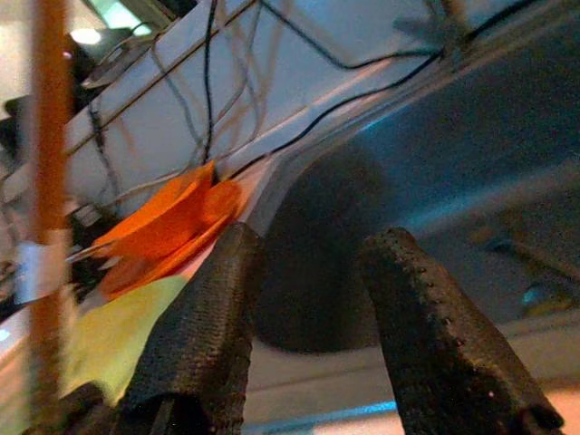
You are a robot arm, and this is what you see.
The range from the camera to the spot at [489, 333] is 62mm.
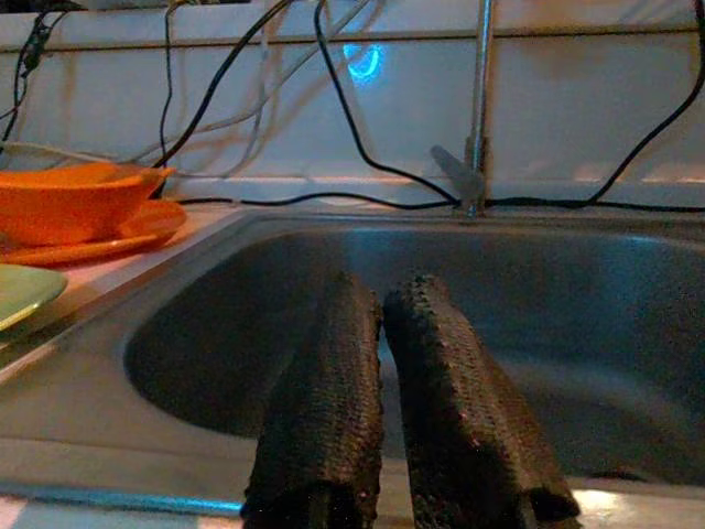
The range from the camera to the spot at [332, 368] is 67mm.
